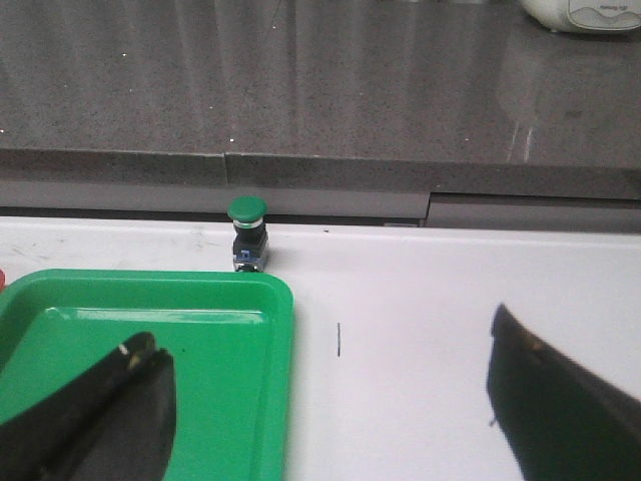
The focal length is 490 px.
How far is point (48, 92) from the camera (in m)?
0.62
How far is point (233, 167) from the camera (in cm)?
53.2
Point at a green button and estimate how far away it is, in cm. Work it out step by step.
Location: (245, 209)
Endpoints: (227, 209), (265, 209)
Size in pixels = 265 - 227 = 38 px
Physical size: about 3.7 cm
Distance = focal length * physical size / size in pixels = 490 * 3.7 / 38 = 47.7 cm
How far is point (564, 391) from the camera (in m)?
0.08
